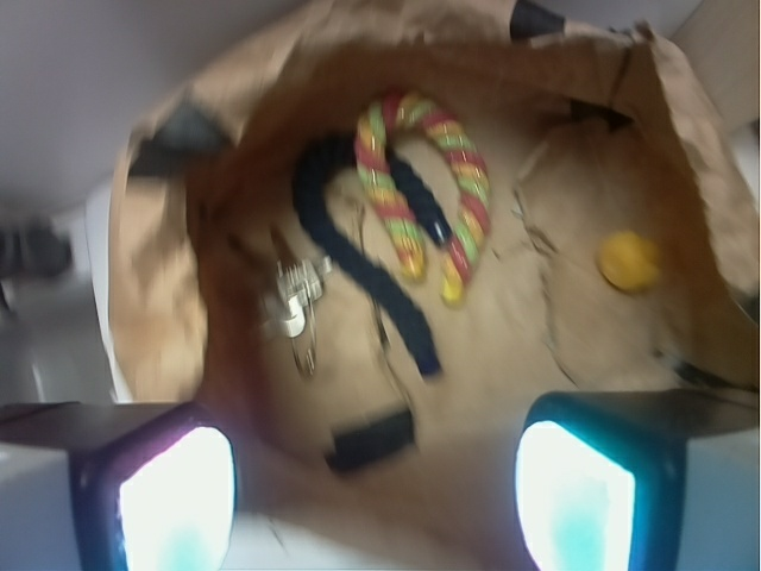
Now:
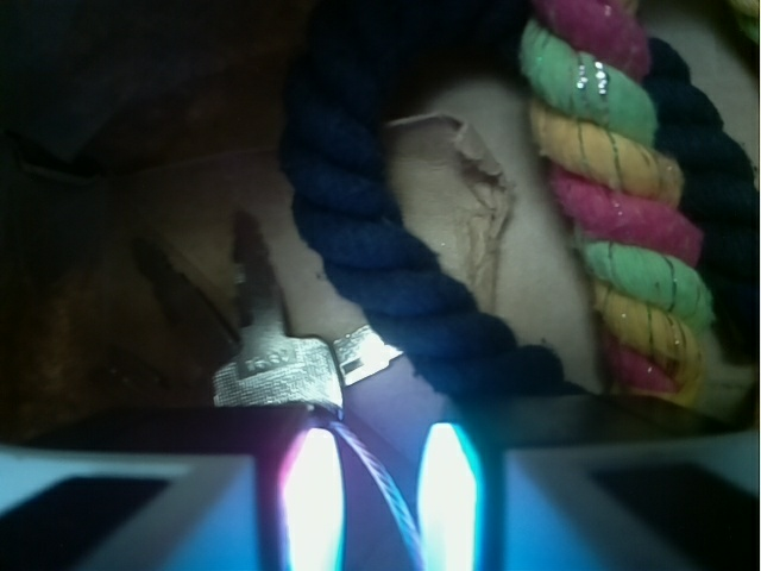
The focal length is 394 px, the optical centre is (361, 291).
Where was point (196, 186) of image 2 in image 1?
[252, 215]
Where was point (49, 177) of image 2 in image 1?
[201, 217]
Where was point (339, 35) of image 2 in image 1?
[305, 167]
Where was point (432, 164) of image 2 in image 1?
[337, 200]
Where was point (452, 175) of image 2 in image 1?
[344, 203]
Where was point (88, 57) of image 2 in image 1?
[225, 177]
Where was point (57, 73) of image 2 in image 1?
[216, 183]
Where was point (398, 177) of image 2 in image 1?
[327, 205]
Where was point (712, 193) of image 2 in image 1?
[416, 200]
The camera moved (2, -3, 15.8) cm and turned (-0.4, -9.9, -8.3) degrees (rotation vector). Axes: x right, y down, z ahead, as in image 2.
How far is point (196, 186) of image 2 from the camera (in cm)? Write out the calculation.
In image 1: (252, 215)
Lens distortion: small
Without the rotation = (252, 215) rotated by (0.4, 9.9, 8.3) degrees = (334, 205)
Shift in x = 334 - 196 = 138 px
Pixels from centre = 334 - 361 = -27 px
Depth = (focal length * move right - pixels from centre * move ahead) / shift = (394 * 2 - (-27) * 15.8) / 138 = (788 - (-426.6)) / 138 = 1214.6 / 138 = 8.8 cm
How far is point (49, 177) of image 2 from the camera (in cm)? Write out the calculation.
In image 1: (201, 217)
Lens distortion: too large to triangulate
Depth: about 7.7 cm
